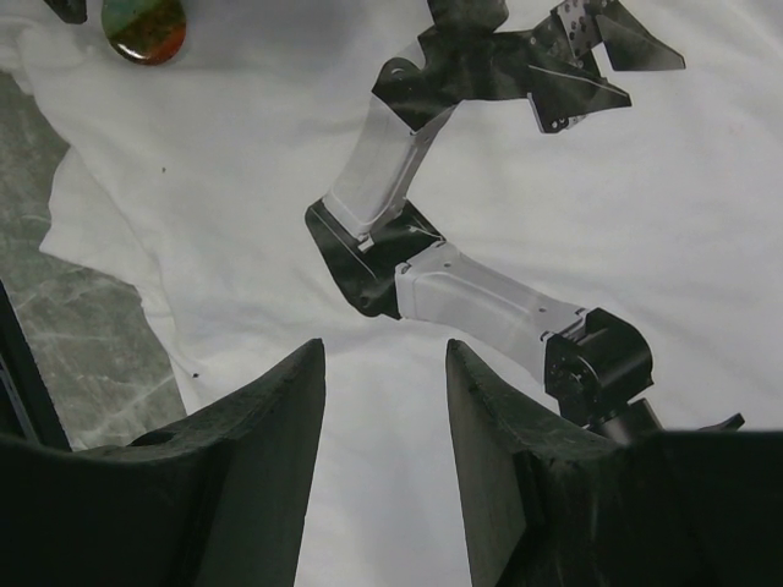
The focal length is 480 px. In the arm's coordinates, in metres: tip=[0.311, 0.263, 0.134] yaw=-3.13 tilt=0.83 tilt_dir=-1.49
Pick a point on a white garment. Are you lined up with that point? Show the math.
White garment: pixel (642, 213)
Where the gripper would land, going straight down: (410, 314)
Error right in the picture ≈ 0.123 m
Error up in the picture ≈ 0.054 m
Picture right, in the arm's axes = (cos(yaw), sin(yaw)) = (cos(-3.13), sin(-3.13)) = (-1.000, -0.012)
Picture up, in the arm's axes = (-sin(yaw), cos(yaw)) = (0.012, -1.000)
Move = error right × picture right + error up × picture up = 0.123 × (-1.000, -0.012) + 0.054 × (0.012, -1.000) = (-0.122, -0.055) m
Goal = tip + move = (0.311, 0.263) + (-0.122, -0.055) = (0.189, 0.208) m
Length of the move = √((-0.122)² + (-0.055)²) = 0.134 m
Lined up (within 0.02 m)? 0.134 ≥ 0.02, so no
